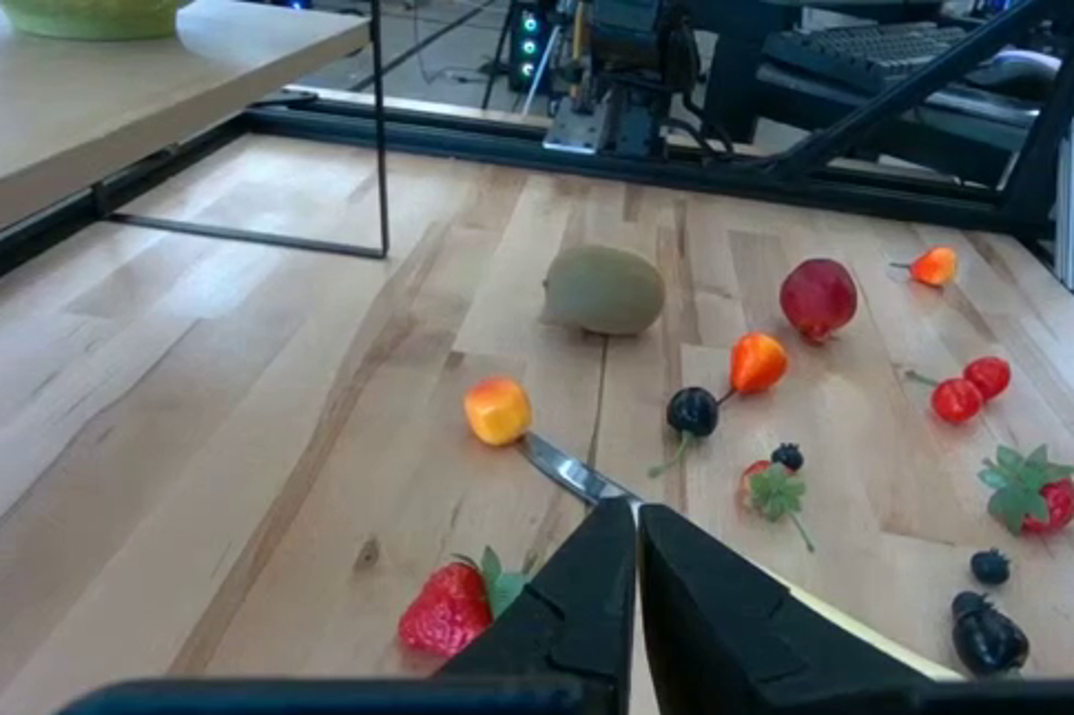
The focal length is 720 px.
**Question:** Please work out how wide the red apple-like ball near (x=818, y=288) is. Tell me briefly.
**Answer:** The red apple-like ball near (x=818, y=288): about 0.046 m.

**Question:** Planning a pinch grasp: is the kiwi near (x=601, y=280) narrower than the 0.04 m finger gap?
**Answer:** No.

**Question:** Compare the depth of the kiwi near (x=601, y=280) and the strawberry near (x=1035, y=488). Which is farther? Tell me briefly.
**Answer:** It's the kiwi.

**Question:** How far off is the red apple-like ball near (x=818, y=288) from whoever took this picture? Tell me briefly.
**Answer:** 0.440 m, roughly.

